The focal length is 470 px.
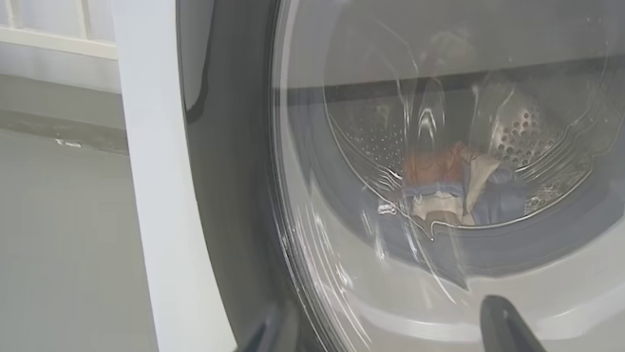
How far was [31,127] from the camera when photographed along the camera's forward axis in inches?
47.25

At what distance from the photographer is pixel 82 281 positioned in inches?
32.58

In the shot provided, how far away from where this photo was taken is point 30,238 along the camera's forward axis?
913 millimetres

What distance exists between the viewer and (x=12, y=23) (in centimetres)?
116.3

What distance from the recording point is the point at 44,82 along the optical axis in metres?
1.29

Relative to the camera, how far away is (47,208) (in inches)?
39.05

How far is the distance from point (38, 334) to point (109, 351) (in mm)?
112

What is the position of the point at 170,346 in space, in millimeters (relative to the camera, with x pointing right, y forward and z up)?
(-152, 519, -186)

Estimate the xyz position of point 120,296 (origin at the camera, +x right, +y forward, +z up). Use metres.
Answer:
(-0.306, 0.796, -0.197)

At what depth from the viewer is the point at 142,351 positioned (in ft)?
2.28

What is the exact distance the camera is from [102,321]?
0.75 m

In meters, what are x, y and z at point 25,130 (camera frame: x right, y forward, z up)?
(-0.661, 1.222, 0.099)

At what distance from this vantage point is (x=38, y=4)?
112.8 centimetres
